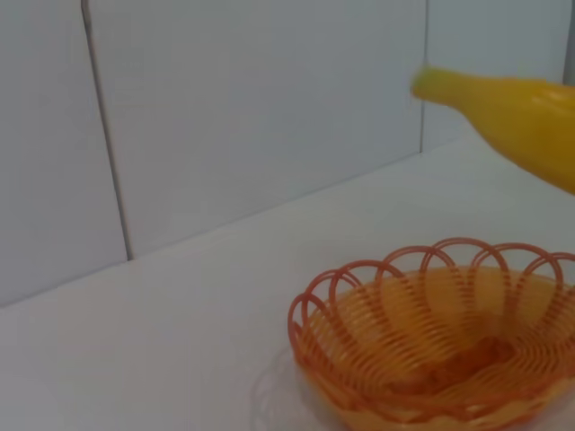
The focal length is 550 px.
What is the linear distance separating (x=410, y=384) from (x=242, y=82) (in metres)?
0.287

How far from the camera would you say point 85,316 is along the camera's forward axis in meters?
0.371

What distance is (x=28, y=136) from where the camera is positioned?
0.363 m

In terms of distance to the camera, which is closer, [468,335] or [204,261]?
[468,335]

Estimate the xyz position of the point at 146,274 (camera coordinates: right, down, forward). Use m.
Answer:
(-0.103, 0.043, 0.420)

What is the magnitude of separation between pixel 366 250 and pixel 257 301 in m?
0.108

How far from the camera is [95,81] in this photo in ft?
1.252

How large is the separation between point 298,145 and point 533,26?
17.65 inches

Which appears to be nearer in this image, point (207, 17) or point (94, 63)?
point (94, 63)

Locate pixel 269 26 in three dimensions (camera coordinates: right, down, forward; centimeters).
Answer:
(-1.0, -16.3, 46.6)

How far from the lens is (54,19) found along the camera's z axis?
1.159 feet

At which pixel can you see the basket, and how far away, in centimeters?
[431,341], 30.7 centimeters

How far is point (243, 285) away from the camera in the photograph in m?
0.398

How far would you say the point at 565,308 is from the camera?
0.299 metres

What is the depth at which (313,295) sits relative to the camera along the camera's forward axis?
0.937 feet

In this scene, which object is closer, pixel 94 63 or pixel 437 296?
pixel 437 296

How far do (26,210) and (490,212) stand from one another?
37.8 centimetres

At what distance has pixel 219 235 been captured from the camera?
0.478 m

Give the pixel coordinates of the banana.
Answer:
[512, 111]
